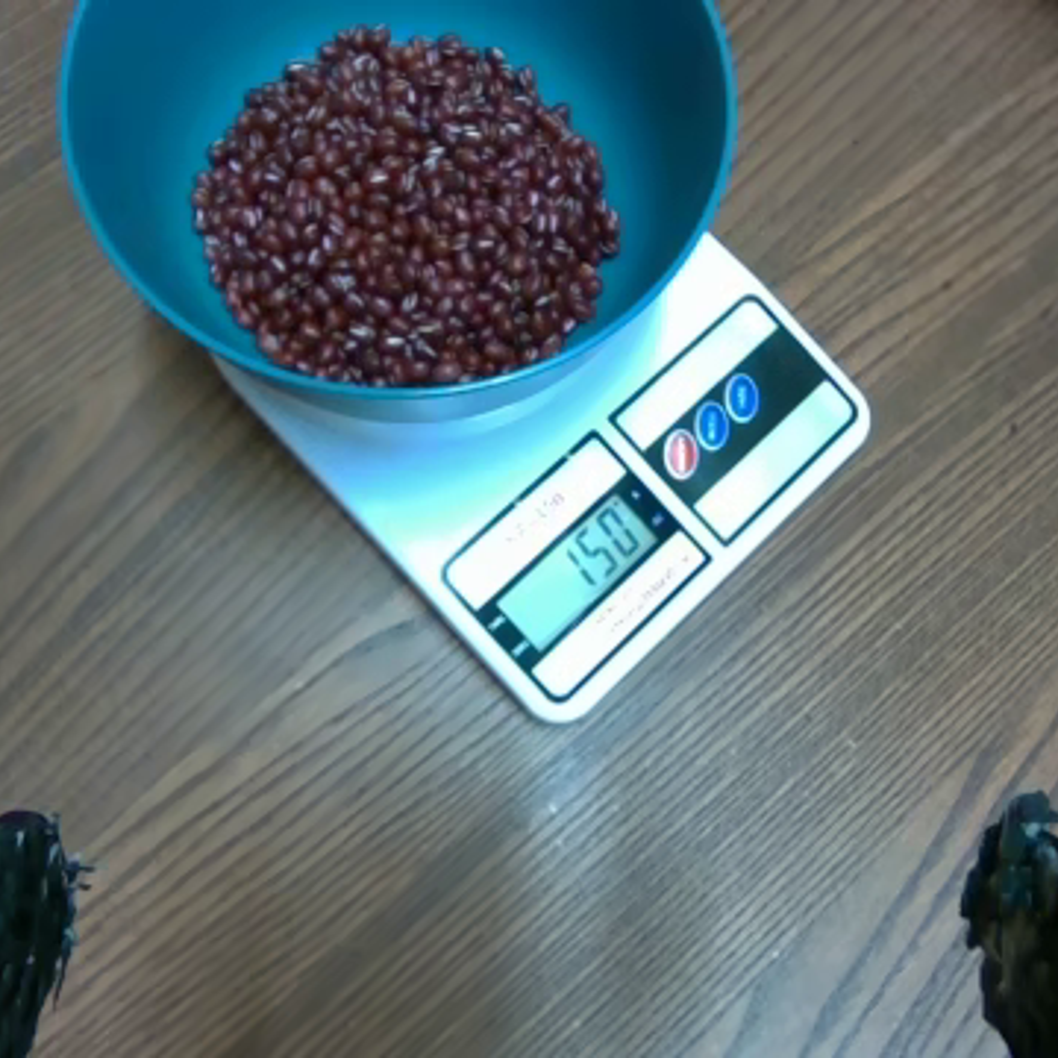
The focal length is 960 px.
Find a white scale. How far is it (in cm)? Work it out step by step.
Location: (568, 512)
Edge pixels: (392, 554), (725, 251)
Span in pixels = sqrt((725 - 392)**2 + (554 - 251)**2) = 450 px
Actual span ~ 14.9 cm
Distance from the camera = focal length * actual span / span in pixels = 960 * 14.9 / 450 = 31.8 cm
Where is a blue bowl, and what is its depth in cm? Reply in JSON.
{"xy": [168, 57], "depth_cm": 26.5}
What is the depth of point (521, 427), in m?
0.299
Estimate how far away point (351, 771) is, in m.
0.292
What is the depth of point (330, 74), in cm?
29.1
